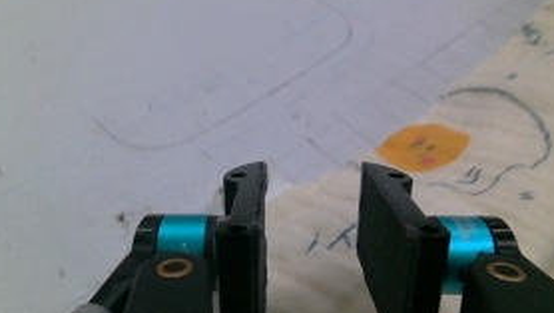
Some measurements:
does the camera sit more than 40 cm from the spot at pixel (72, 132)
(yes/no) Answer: No.
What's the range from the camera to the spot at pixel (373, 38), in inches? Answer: 9.2 in.
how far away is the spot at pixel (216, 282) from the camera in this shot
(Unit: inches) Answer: 3.1 in.
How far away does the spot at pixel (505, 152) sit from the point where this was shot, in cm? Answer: 16.7 cm.
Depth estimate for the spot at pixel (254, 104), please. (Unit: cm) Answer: 19.8 cm.
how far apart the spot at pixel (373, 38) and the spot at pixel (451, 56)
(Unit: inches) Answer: 1.6 in.
